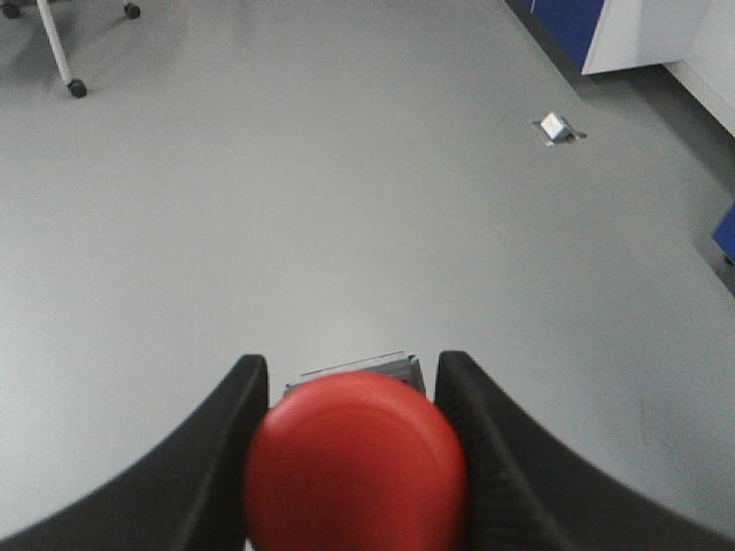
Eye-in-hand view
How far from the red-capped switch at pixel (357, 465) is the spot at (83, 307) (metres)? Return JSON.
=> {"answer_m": 1.39}
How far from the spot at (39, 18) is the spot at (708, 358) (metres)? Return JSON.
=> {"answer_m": 2.48}
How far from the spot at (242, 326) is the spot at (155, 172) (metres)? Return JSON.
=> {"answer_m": 0.61}
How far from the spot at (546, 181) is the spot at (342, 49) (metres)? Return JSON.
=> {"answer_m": 0.89}
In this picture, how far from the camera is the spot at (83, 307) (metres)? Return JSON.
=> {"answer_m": 1.33}
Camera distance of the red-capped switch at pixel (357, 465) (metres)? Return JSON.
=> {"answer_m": 0.10}
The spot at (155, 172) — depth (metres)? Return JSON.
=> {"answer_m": 1.62}
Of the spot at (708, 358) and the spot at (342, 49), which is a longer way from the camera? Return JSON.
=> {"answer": "spot at (342, 49)"}
